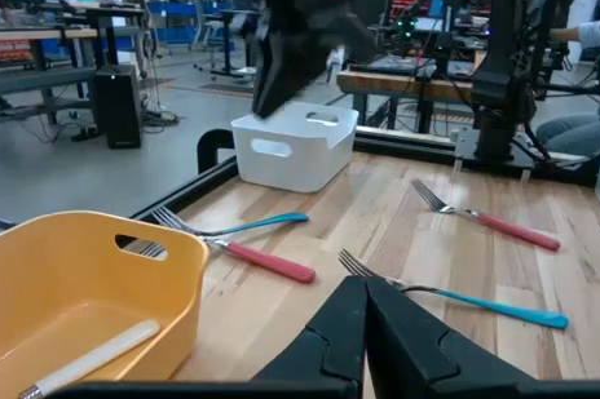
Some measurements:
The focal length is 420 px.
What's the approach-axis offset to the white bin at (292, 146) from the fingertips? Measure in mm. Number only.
442
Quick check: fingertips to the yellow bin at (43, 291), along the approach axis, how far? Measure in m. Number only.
0.17
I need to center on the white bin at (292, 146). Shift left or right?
left
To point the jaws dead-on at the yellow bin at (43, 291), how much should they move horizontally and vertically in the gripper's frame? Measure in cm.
left by 22, down by 10
